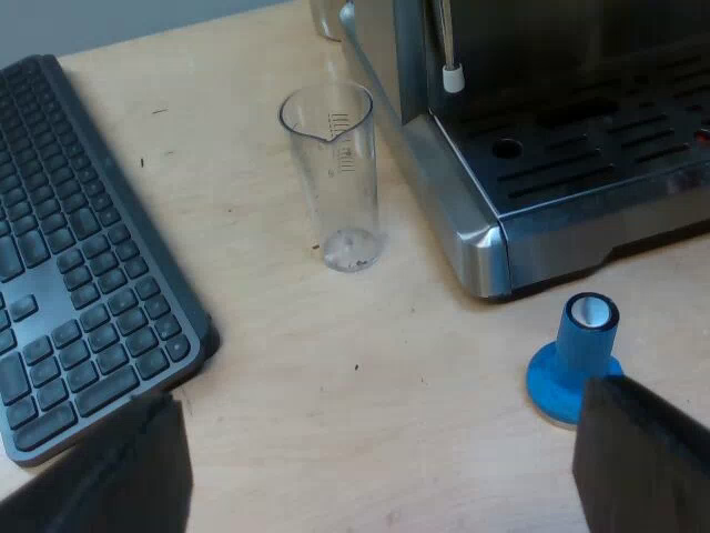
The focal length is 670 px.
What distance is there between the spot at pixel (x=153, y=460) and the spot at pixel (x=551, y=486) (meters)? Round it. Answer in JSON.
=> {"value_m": 0.27}
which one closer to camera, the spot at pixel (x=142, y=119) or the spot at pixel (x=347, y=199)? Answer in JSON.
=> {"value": "spot at pixel (x=347, y=199)"}
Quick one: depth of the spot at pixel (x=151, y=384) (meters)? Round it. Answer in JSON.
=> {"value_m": 0.38}
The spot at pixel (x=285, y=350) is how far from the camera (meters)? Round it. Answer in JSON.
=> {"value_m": 0.41}
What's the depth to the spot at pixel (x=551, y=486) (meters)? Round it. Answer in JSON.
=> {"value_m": 0.34}
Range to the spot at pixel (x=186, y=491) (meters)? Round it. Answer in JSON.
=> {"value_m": 0.12}
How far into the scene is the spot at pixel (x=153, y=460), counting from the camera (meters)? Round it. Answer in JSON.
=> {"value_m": 0.10}
